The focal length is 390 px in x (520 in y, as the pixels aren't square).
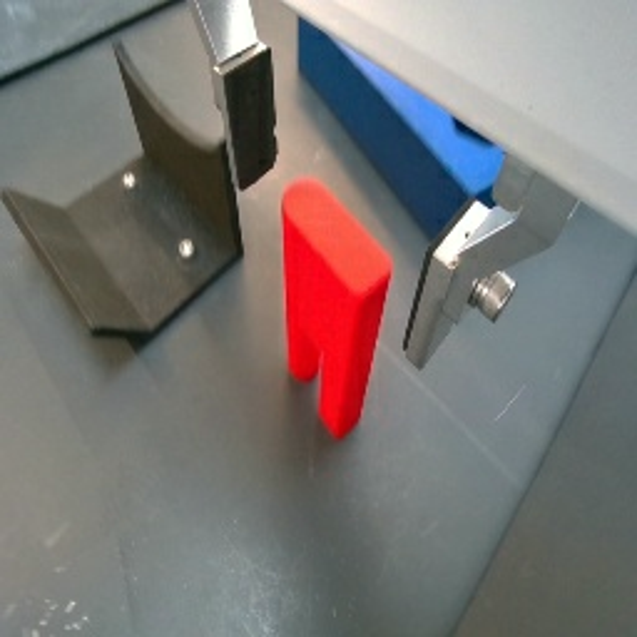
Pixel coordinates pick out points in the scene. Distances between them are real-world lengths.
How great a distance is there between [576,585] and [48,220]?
1.093ft

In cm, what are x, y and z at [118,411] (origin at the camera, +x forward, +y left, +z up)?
(22.7, 11.4, -4.1)

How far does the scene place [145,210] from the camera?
0.290m

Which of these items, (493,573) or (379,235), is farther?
(379,235)

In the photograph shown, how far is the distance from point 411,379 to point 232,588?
0.134m

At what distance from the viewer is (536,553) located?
0.178 metres

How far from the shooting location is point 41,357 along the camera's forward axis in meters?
0.242

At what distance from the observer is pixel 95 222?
0.930 ft

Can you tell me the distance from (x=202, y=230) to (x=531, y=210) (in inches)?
9.29

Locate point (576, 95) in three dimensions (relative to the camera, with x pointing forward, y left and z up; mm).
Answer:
(60, -41, 26)

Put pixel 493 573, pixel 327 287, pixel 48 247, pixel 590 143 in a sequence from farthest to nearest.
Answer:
pixel 48 247, pixel 493 573, pixel 327 287, pixel 590 143

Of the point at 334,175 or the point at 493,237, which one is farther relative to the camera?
the point at 334,175

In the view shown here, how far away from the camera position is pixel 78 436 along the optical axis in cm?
22.0

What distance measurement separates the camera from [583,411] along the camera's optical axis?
0.217 metres

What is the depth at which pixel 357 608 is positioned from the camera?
18.6 centimetres

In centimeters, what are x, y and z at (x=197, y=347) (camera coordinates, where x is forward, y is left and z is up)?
(24.8, 7.2, -1.4)

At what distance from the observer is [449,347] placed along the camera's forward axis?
251mm

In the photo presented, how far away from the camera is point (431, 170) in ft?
0.874

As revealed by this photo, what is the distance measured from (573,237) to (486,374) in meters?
0.129

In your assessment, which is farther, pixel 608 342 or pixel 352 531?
pixel 608 342

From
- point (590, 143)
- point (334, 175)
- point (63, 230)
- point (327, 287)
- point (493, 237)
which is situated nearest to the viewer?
point (590, 143)
